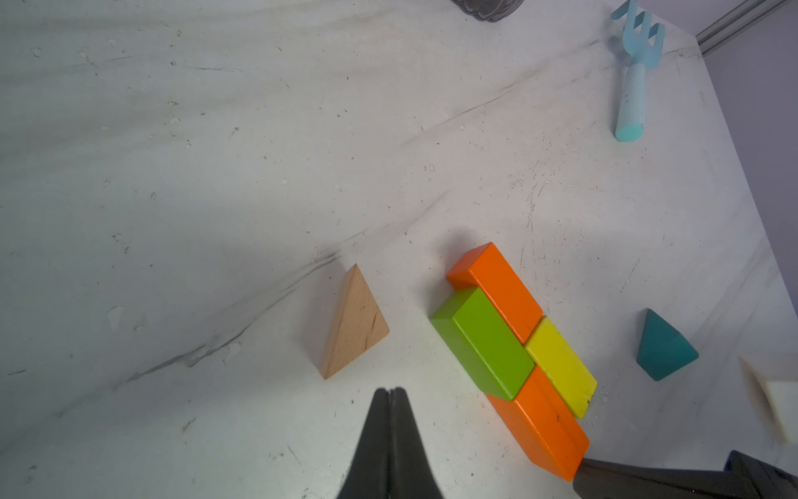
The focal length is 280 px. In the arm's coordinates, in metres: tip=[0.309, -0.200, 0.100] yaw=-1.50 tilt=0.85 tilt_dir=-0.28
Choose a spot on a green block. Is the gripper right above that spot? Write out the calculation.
Green block: at (469, 324)
Where the gripper would land: (343, 379)
Error right in the image ≈ 0.069 m
Error up in the image ≈ 0.029 m
Image right, in the arm's axes = (cos(yaw), sin(yaw)) = (cos(-1.50), sin(-1.50)) = (0.071, -0.997)
Image up, in the arm's axes = (-sin(yaw), cos(yaw)) = (0.997, 0.071)
Move = error right · image right + error up · image up = 0.069 · (0.071, -0.997) + 0.029 · (0.997, 0.071) = (0.034, -0.067) m
Goal = tip + move = (0.309, -0.200) + (0.034, -0.067) = (0.343, -0.267) m
Length of the move = √(0.034² + (-0.067)²) = 0.075 m
Lined up (within 0.02 m)? 0.075 ≥ 0.02, so no
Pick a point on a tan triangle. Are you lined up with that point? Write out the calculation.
Tan triangle: at (358, 328)
Where the gripper would land: (343, 379)
Error right in the image ≈ 0.001 m
Error up in the image ≈ 0.026 m
Image right, in the arm's axes = (cos(yaw), sin(yaw)) = (cos(-1.50), sin(-1.50)) = (0.071, -0.997)
Image up, in the arm's axes = (-sin(yaw), cos(yaw)) = (0.997, 0.071)
Move = error right · image right + error up · image up = 0.001 · (0.071, -0.997) + 0.026 · (0.997, 0.071) = (0.026, 0.001) m
Goal = tip + move = (0.309, -0.200) + (0.026, 0.001) = (0.335, -0.199) m
Length of the move = √(0.026² + 0.001²) = 0.026 m
Lined up (within 0.02 m)? 0.026 ≥ 0.02, so no
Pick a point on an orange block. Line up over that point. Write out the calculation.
Orange block: at (541, 423)
Where the gripper would land: (343, 379)
Error right in the image ≈ 0.117 m
Error up in the image ≈ -0.025 m
Image right, in the arm's axes = (cos(yaw), sin(yaw)) = (cos(-1.50), sin(-1.50)) = (0.071, -0.997)
Image up, in the arm's axes = (-sin(yaw), cos(yaw)) = (0.997, 0.071)
Move = error right · image right + error up · image up = 0.117 · (0.071, -0.997) + (-0.025) · (0.997, 0.071) = (-0.017, -0.118) m
Goal = tip + move = (0.309, -0.200) + (-0.017, -0.118) = (0.292, -0.318) m
Length of the move = √((-0.017)² + (-0.118)²) = 0.119 m
Lined up before moving (within 0.02 m)? 0.119 ≥ 0.02, so no
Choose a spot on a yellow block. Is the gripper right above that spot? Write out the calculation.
Yellow block: at (575, 383)
Where the gripper would land: (343, 379)
Error right in the image ≈ 0.151 m
Error up in the image ≈ -0.006 m
Image right, in the arm's axes = (cos(yaw), sin(yaw)) = (cos(-1.50), sin(-1.50)) = (0.071, -0.997)
Image up, in the arm's axes = (-sin(yaw), cos(yaw)) = (0.997, 0.071)
Move = error right · image right + error up · image up = 0.151 · (0.071, -0.997) + (-0.006) · (0.997, 0.071) = (0.005, -0.151) m
Goal = tip + move = (0.309, -0.200) + (0.005, -0.151) = (0.314, -0.351) m
Length of the move = √(0.005² + (-0.151)²) = 0.151 m
Lined up (within 0.02 m)? 0.151 ≥ 0.02, so no
